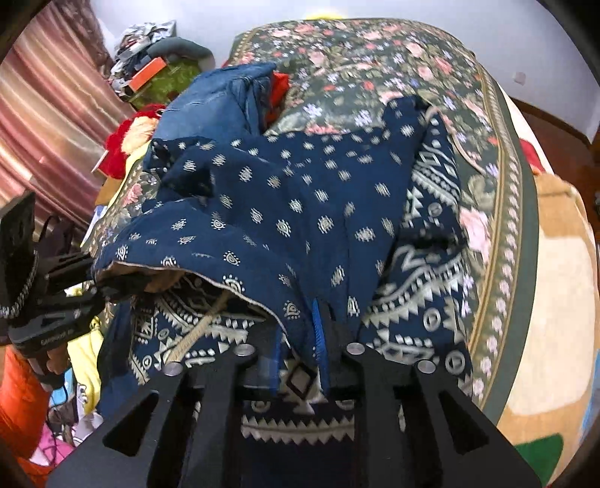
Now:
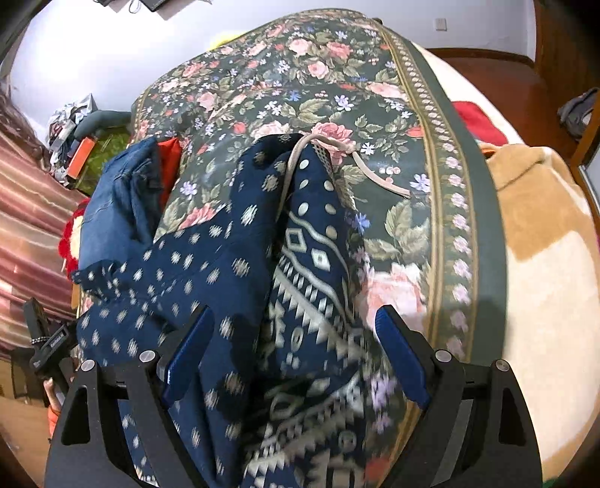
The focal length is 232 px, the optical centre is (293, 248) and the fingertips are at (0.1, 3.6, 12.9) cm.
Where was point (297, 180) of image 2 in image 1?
[430, 129]
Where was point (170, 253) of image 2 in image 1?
[302, 143]
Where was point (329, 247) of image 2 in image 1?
[455, 168]
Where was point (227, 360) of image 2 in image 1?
[382, 210]
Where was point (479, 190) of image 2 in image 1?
[527, 189]
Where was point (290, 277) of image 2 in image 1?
[427, 175]
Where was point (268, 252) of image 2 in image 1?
[412, 157]
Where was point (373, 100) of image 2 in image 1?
[468, 110]
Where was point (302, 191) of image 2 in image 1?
[434, 136]
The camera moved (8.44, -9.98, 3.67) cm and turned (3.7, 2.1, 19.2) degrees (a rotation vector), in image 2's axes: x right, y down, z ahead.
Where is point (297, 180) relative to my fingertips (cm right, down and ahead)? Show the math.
Same point in image 1: (430, 129)
Lens distortion: too large to triangulate
Estimated depth ≈ 15.9 cm
Right of the camera = (x − centre x) × depth / focal length = (297 − 293) × 15.9 / 232 = 0.3 cm
Down from the camera = (y − centre y) × depth / focal length = (180 − 248) × 15.9 / 232 = -4.7 cm
Offset = (right, down, depth) − fingertips = (0.3, -4.7, 15.9) − (0.1, 3.6, 12.9) = (0.2, -8.3, 3.0) cm
Between the fingers? no
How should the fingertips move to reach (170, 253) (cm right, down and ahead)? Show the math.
Same point in image 1: (302, 143)
Lens distortion: too large to triangulate
Estimated depth ≈ 20.1 cm
Right of the camera ≈ -11.8 cm
Down from the camera ≈ 0.5 cm
Offset = (right, down, depth) − fingertips = (-11.8, 0.5, 20.1) − (0.1, 3.6, 12.9) = (-11.9, -3.1, 7.2) cm
Between the fingers? no
